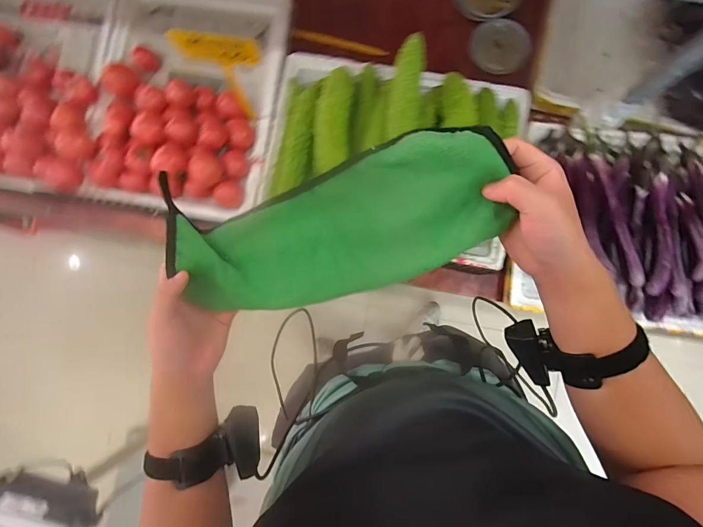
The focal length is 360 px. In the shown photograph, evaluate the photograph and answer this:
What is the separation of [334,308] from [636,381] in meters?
1.227

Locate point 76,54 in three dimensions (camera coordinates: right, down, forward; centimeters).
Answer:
(-72.8, -55.4, 95.7)

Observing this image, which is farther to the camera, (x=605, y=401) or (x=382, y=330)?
(x=382, y=330)

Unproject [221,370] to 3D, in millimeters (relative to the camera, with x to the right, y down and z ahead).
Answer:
(-444, 369, 1240)

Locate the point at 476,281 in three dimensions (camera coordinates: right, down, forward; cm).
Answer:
(31.2, 4.5, 90.4)

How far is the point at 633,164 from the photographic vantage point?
0.796m

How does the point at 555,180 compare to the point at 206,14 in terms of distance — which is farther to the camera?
the point at 206,14

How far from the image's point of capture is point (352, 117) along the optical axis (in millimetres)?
776

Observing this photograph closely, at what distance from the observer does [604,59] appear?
0.927 m

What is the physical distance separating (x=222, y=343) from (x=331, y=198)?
197 millimetres

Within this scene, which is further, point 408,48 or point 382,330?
point 382,330

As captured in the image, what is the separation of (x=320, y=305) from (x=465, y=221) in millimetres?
1205

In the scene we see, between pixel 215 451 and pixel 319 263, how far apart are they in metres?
0.218

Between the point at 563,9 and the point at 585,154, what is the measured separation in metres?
0.384

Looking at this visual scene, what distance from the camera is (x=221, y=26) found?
946 millimetres

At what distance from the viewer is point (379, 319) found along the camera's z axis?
1501mm

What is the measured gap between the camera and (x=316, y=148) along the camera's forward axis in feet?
2.518

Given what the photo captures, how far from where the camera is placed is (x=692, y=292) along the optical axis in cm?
75.4

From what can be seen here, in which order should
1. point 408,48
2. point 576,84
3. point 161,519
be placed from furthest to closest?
point 576,84 → point 408,48 → point 161,519

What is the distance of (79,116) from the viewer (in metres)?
0.888

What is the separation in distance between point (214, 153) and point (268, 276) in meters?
0.599

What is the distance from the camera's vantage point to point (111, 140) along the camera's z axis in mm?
874

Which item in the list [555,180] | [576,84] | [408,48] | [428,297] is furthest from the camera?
[428,297]
